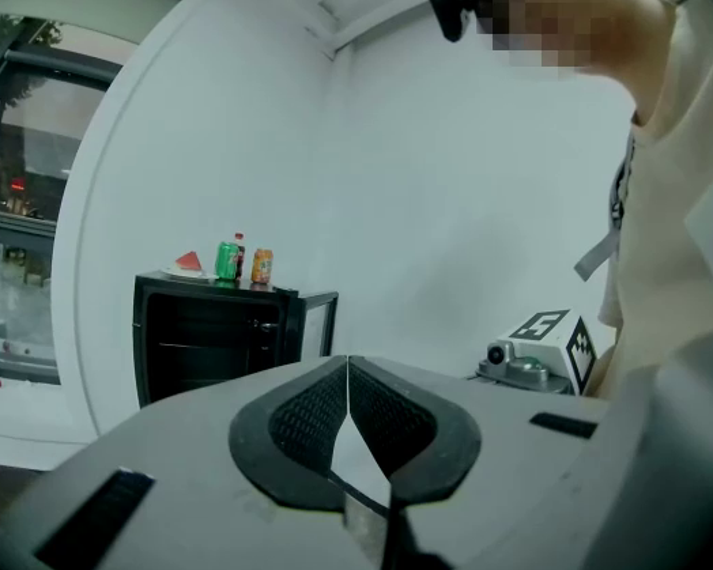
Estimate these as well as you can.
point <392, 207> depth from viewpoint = 0.763 m.
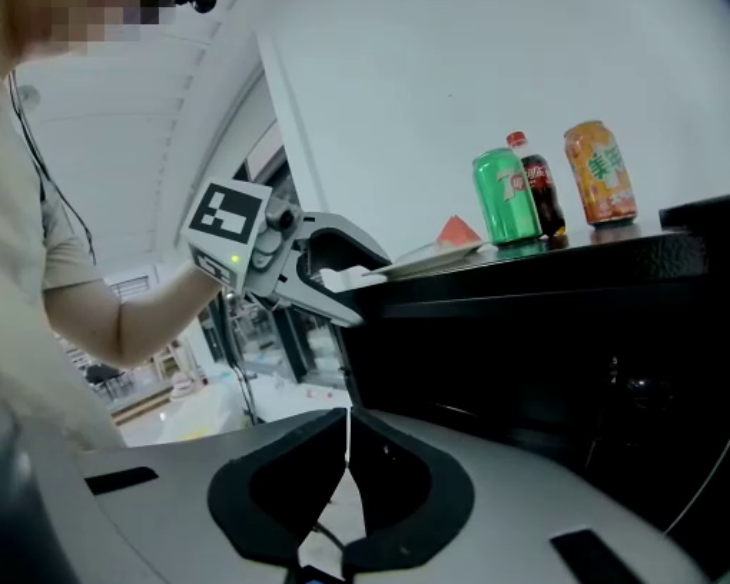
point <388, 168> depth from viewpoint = 0.555 m.
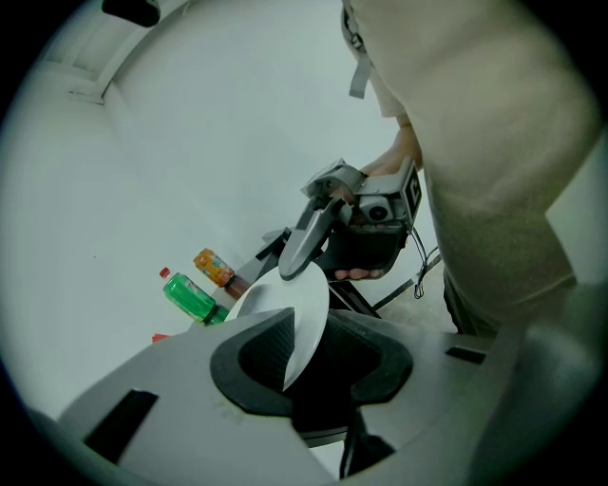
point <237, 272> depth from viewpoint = 0.398 m.
